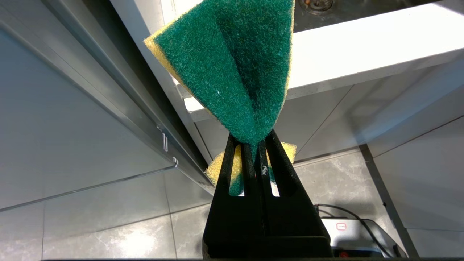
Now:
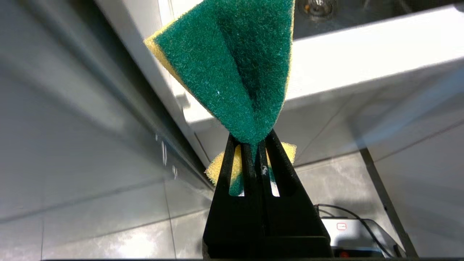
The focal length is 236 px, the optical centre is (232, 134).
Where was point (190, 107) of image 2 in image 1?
[191, 97]
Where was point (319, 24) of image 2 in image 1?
[319, 18]
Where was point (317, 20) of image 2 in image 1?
[317, 13]
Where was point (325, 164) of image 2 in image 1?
[324, 160]
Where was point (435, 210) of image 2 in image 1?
[434, 205]
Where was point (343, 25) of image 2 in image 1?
[343, 19]
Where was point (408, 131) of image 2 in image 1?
[407, 126]
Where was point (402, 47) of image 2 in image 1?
[402, 38]
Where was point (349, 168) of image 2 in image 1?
[348, 164]
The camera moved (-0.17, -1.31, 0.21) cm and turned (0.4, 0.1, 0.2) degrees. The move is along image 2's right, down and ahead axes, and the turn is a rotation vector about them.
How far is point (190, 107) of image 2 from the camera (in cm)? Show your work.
In image 1: (191, 97)
Lens distortion: small
Without the rotation = (191, 97) rotated by (-0.4, -0.1, -0.2) degrees = (190, 99)
Disparity in y = 99 - 107 = -8 px, too small to triangulate
Depth ≈ 35.5 cm
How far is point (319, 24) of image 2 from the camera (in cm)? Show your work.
In image 1: (319, 18)
Lens distortion: small
Without the rotation = (319, 18) rotated by (-0.4, -0.1, -0.2) degrees = (318, 20)
Disparity in y = 20 - 24 = -4 px, too small to triangulate
Depth ≈ 68.4 cm
